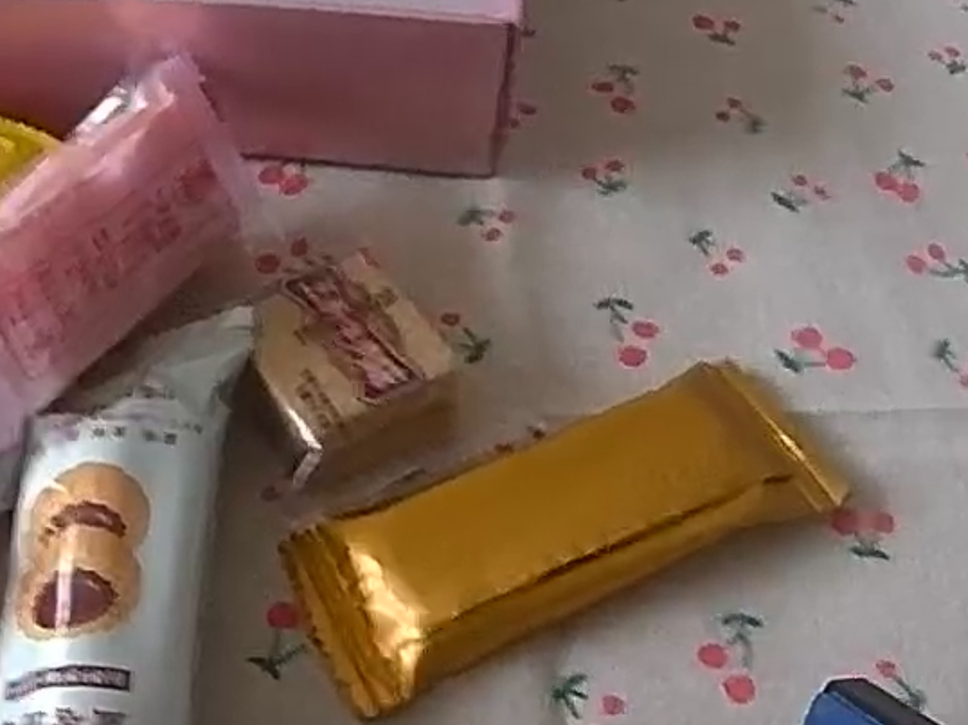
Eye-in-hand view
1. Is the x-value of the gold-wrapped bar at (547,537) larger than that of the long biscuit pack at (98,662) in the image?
yes
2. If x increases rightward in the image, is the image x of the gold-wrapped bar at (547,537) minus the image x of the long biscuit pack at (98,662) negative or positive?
positive
